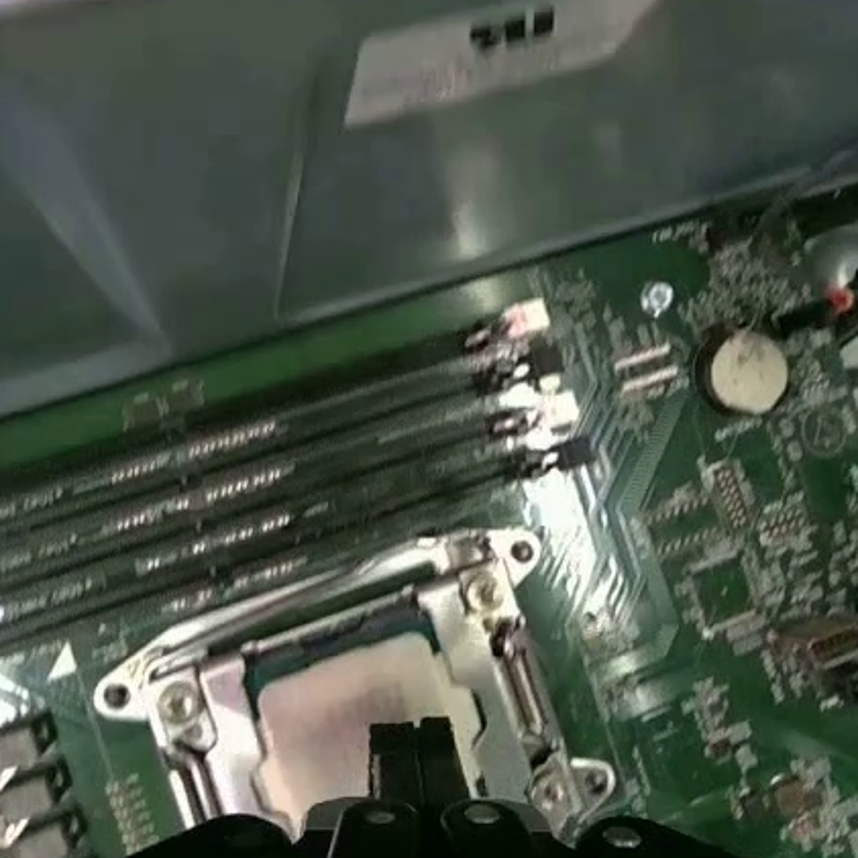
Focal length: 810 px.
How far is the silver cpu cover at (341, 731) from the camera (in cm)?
17.3
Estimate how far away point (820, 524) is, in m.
0.199
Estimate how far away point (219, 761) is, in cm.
16.8
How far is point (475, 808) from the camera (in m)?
0.113
